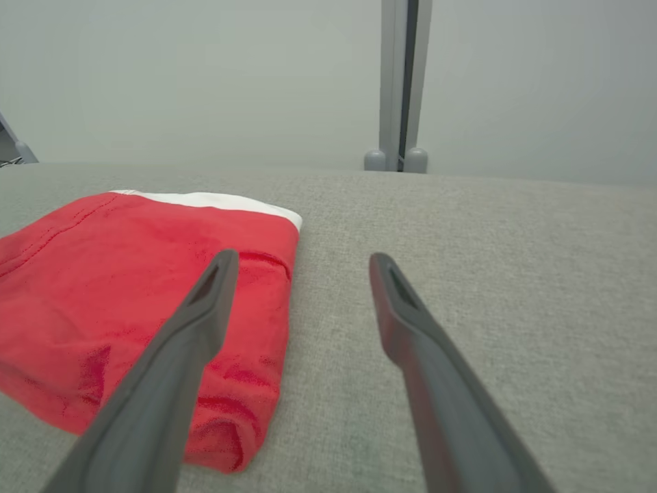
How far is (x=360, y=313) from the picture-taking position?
188 millimetres

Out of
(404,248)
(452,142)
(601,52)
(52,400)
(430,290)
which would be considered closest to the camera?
(52,400)

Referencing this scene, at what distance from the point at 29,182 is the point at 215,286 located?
1.472 feet

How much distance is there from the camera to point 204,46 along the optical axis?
0.542 m

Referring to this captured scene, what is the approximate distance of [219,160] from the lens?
69.5 centimetres

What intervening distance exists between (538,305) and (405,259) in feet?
0.250

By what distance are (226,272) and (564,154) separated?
2.018 ft

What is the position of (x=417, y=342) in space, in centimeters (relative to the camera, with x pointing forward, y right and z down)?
(7.7, 2.0, 2.1)

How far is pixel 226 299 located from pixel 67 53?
822mm

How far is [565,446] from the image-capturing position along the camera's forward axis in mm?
136

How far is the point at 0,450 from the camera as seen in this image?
0.143 meters

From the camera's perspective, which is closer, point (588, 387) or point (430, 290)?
point (588, 387)

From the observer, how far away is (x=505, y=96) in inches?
19.79

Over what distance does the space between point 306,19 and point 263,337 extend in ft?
1.650

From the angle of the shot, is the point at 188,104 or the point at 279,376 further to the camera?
the point at 188,104

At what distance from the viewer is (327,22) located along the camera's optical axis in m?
0.479

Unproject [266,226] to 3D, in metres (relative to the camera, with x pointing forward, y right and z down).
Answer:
(0.202, -0.038, -0.012)

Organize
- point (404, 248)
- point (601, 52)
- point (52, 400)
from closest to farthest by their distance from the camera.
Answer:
point (52, 400)
point (404, 248)
point (601, 52)

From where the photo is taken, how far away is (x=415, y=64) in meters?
0.504

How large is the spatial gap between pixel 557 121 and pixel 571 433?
0.512 m

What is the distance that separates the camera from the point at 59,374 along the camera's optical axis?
0.119m

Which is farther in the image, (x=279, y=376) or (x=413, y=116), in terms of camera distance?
(x=413, y=116)

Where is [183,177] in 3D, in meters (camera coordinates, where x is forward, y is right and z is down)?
(0.347, -0.157, -0.075)
